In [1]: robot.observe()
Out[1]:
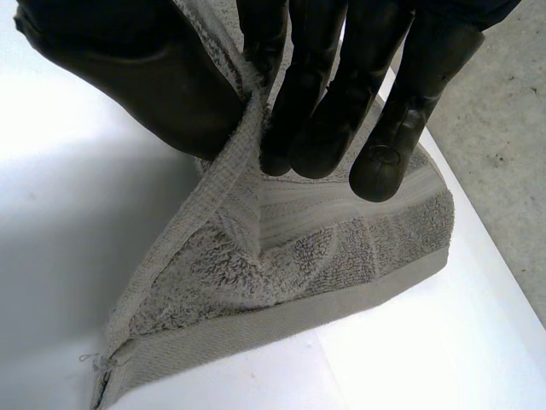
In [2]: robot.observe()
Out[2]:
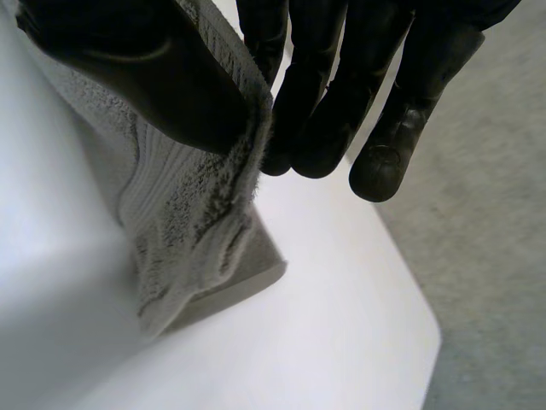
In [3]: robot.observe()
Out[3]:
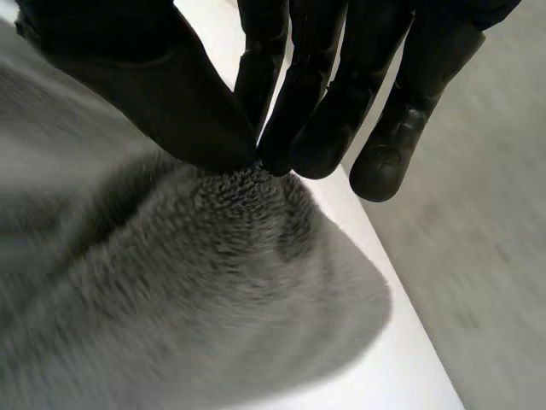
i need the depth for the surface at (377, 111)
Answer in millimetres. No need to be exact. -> 693mm.
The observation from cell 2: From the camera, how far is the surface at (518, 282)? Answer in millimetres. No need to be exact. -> 614mm.
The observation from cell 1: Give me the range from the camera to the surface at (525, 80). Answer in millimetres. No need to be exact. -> 552mm.
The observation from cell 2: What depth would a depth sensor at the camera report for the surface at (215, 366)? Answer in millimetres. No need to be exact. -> 296mm.
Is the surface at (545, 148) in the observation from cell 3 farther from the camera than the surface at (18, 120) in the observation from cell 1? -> Yep.
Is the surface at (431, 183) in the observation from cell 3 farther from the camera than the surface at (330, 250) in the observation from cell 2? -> Yep.
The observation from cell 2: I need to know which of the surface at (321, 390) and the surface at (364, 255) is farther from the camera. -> The surface at (364, 255).
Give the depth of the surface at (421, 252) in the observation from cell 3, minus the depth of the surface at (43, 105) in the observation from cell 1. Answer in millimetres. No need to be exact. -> 455mm.
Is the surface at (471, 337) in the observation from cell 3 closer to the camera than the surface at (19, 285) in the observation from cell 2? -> Nope.
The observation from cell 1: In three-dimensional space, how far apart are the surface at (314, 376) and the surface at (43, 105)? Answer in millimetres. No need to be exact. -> 193mm.
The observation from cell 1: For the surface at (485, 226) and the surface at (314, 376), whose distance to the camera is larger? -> The surface at (485, 226).
